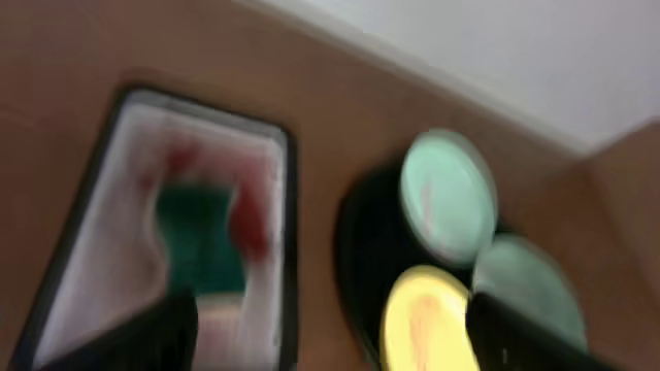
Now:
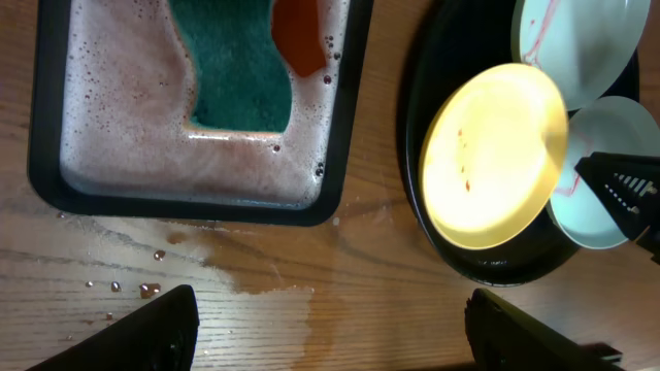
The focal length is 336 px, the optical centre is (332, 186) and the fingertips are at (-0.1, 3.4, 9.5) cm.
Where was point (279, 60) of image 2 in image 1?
[235, 251]
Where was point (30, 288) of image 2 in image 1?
out of view
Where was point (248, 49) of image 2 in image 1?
[210, 246]
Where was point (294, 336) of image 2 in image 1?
out of view
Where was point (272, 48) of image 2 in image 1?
[229, 245]
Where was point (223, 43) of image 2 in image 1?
[190, 243]
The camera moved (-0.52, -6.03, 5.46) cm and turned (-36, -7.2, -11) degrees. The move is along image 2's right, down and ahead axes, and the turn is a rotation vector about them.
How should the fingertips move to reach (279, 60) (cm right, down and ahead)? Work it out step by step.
Same point in image 1: (235, 251)
Lens distortion: small
Corrected for the turn = (235, 251) rotated by (36, 7.2, 11) degrees = (284, 13)
Disparity in y = 13 − 60 = -47 px
Pixels from centre = 13 − 186 = -173 px
Depth = (focal length × move down − pixels from centre × move ahead) / disparity = (336 × (-6.03) − (-173) × 5.46) / (-47) = (-2026.08 − (-944.58)) / (-47) = -1081.5 / (-47) = 23.0 cm
Right of the camera = (x − centre x) × depth / focal length = (279 − 332) × 23.0 / 336 = -3.6 cm
Down from the camera = (y − centre y) × depth / focal length = (60 − 186) × 23.0 / 336 = -8.6 cm
From the fingertips = (right, down, depth) − fingertips = (-3.6, -8.6, 23.0) − (-0.1, 3.4, 9.5) = (-3.5, -12.0, 13.5) cm
Between the fingers? no
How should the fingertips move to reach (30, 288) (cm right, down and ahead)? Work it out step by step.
Same point in image 1: out of view, so can't triangulate
Depth ≈ 21.8 cm
Right of the camera ≈ -19.9 cm
Down from the camera ≈ 6.7 cm
From the fingertips = (right, down, depth) − fingertips = (-19.9, 6.7, 21.8) − (-0.1, 3.4, 9.5) = (-19.8, 3.3, 12.3) cm
Between the fingers? no
